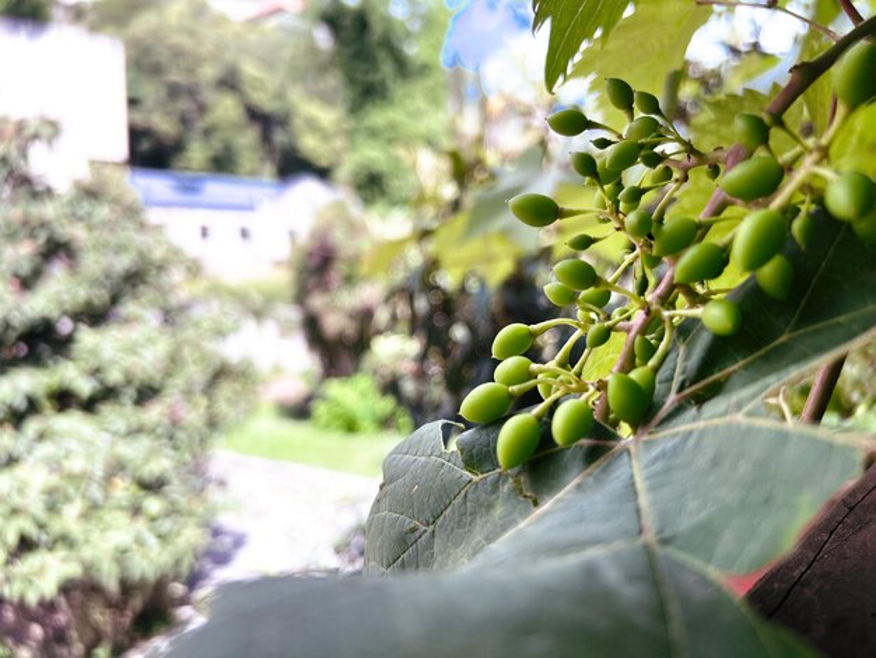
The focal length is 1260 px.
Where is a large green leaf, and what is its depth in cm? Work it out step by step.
Location: (594, 511)
Endpoints: (179, 651), (873, 321)
Size in the image = sqrt((873 - 179)**2 + (651 - 321)**2) = 768 px
Physical size ~ 10.1 cm
Distance = focal length * physical size / size in the image = 1260 * 10.1 / 768 = 16.6 cm
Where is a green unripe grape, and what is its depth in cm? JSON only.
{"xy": [753, 178], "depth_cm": 16.8}
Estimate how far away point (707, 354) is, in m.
0.169
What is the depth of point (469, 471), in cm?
17.0
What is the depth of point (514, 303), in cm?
24.7
